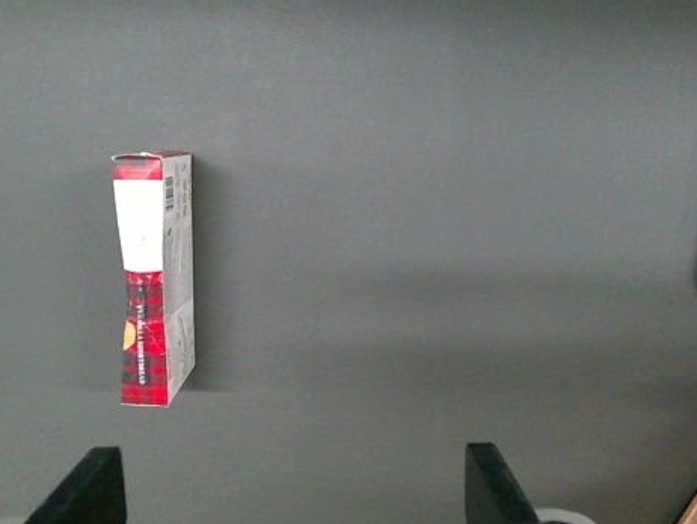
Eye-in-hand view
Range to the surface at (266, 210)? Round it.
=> 54 centimetres
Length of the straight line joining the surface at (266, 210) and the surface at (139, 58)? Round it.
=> 17 centimetres
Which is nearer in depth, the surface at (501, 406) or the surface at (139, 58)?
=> The surface at (139, 58)
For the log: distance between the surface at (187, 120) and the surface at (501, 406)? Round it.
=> 41 centimetres
